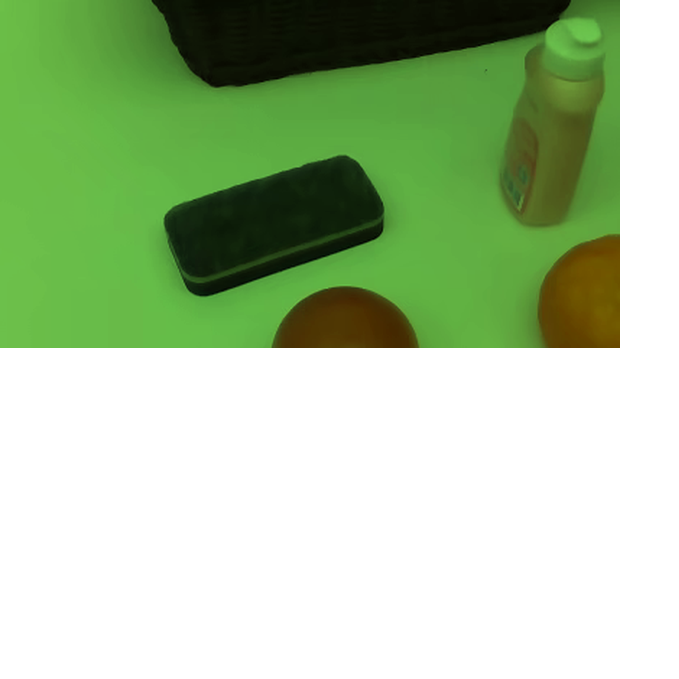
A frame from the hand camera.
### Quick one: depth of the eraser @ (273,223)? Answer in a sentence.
Seen from the camera, the eraser @ (273,223) lies at a depth of 41.9 cm.

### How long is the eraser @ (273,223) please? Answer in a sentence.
The longest side of the eraser @ (273,223) is approximately 10.4 cm.

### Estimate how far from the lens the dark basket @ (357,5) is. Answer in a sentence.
The camera depth at the dark basket @ (357,5) is 47.2 cm.

